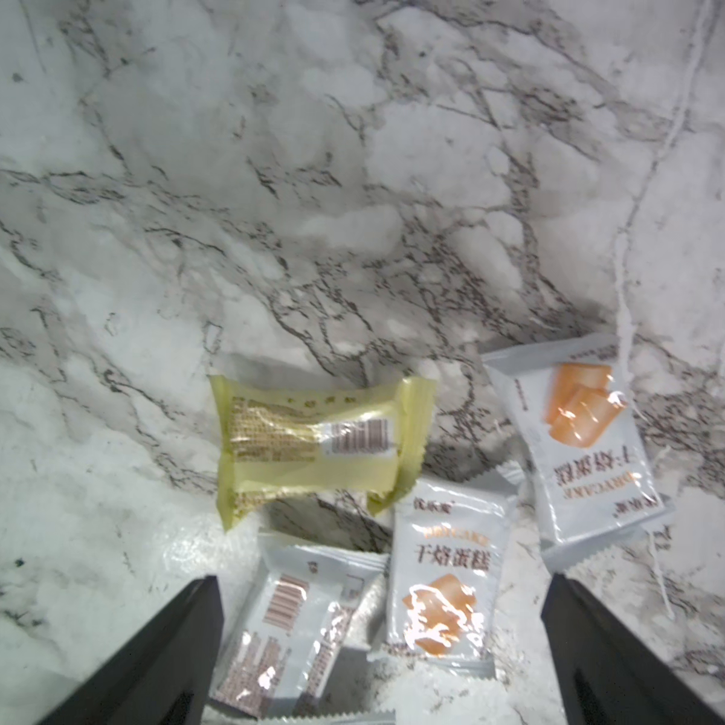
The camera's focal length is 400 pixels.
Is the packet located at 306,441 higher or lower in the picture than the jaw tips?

The packet located at 306,441 is higher in the picture.

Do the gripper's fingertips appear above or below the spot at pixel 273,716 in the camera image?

The gripper's fingertips appear above the spot at pixel 273,716 in the camera image.

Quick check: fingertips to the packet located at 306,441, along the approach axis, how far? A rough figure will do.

Approx. 2 inches.

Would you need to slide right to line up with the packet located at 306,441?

nope

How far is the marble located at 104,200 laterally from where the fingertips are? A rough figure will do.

4 inches to the left or so.

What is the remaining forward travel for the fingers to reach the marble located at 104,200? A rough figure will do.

4 inches from the fingertips.

